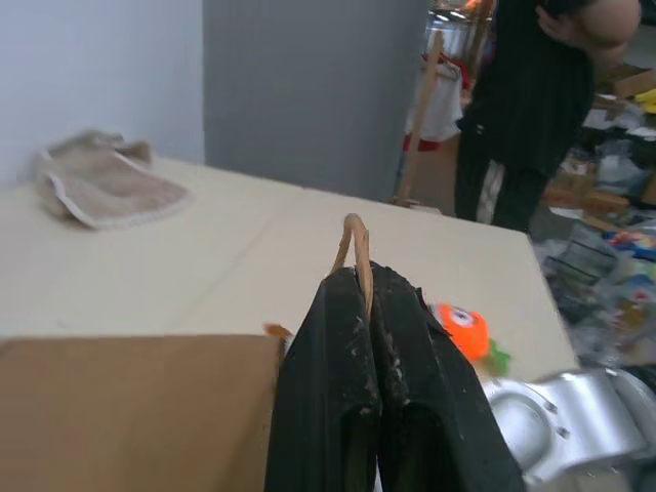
depth from camera for the spot at 560,153
Answer: 0.901 meters
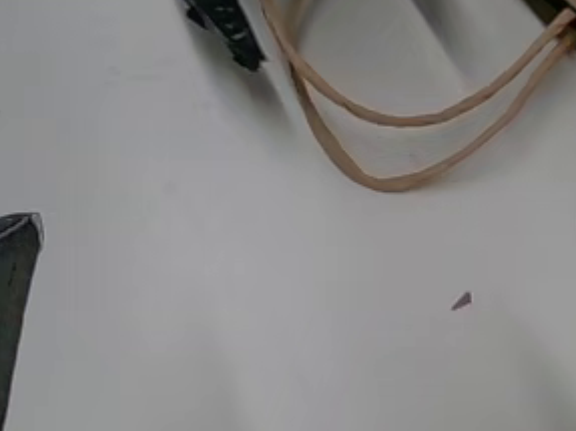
depth from camera for the spot at 157,99
Answer: 0.238 meters
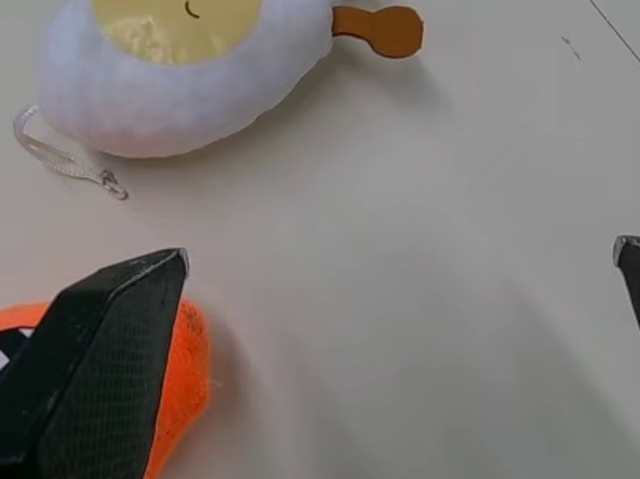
depth from camera for the spot at 439,235
Answer: 0.195 meters
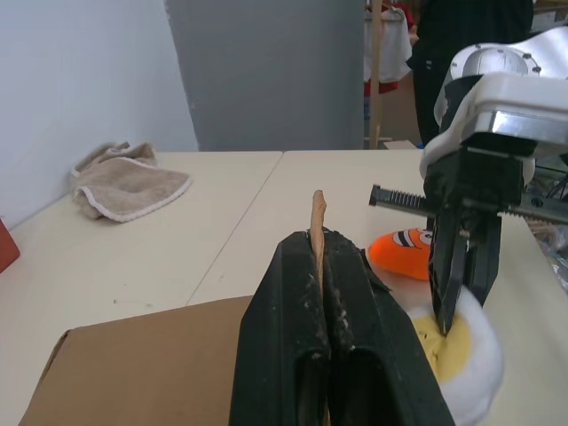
depth from camera for the spot at 527,286
Answer: 0.333 meters
